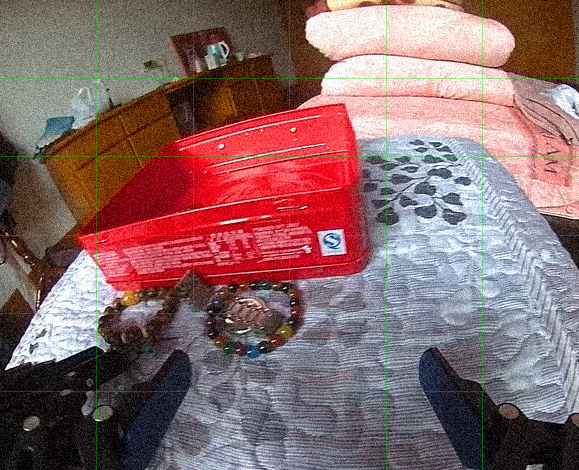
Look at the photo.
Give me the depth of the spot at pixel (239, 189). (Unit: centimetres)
From the viewpoint of this photo, the spot at pixel (239, 189) is 35.5 cm away.

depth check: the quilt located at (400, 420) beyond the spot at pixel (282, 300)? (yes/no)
no

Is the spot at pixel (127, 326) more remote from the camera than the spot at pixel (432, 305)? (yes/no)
yes

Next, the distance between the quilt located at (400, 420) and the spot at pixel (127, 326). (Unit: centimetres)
As the crow flies, the quilt located at (400, 420) to the spot at pixel (127, 326) is 21.0 cm.

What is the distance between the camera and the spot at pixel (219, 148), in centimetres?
The depth of the spot at pixel (219, 148) is 38.3 cm.

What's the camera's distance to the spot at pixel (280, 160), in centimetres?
The range from the camera to the spot at pixel (280, 160) is 38.2 cm.

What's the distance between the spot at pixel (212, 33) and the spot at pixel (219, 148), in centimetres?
The distance from the spot at pixel (212, 33) to the spot at pixel (219, 148) is 285.5 cm.

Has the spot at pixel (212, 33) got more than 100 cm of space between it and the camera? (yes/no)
yes

